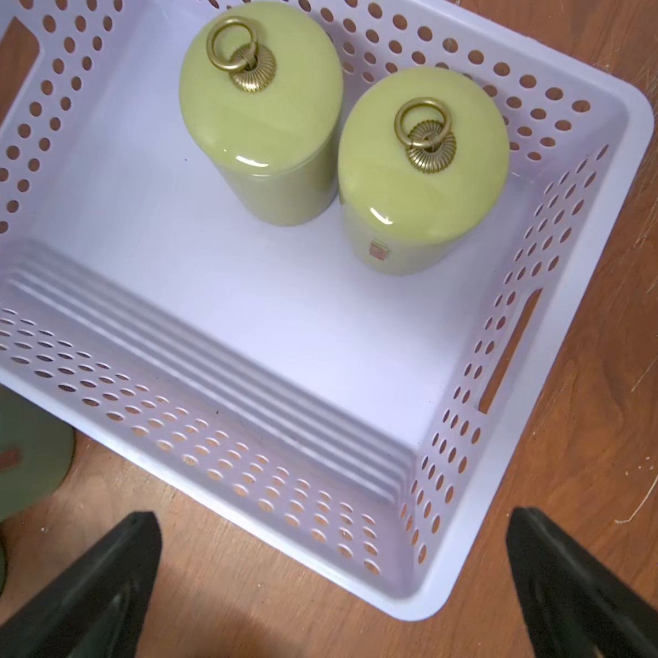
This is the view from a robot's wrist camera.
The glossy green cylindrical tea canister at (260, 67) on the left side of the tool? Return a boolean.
True
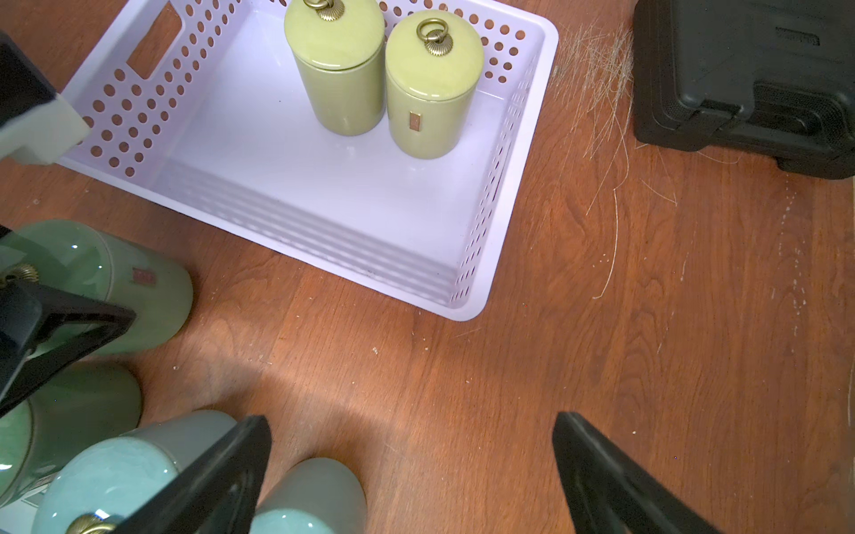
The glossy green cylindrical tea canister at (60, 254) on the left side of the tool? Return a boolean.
True
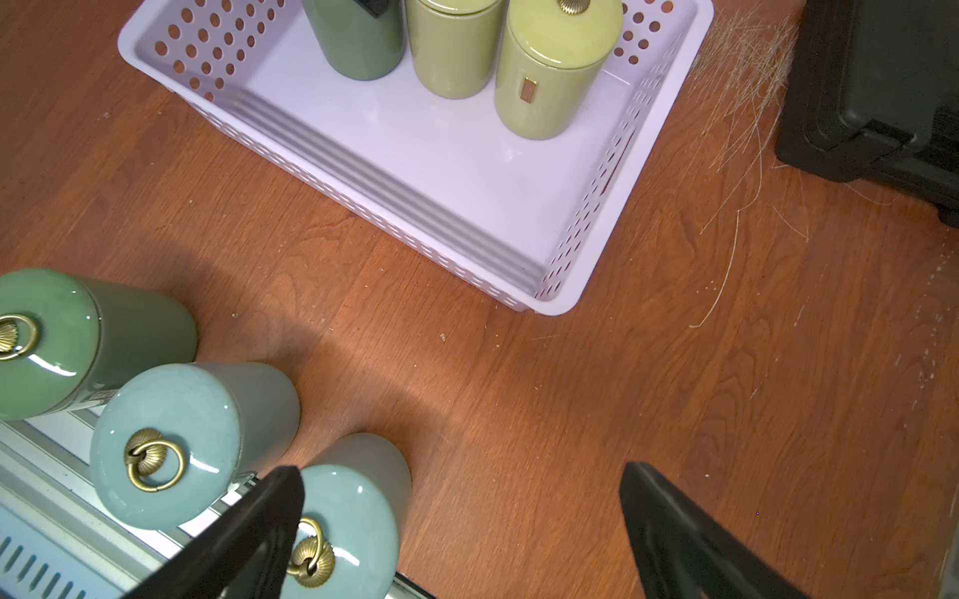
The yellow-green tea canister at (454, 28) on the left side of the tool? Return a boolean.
True
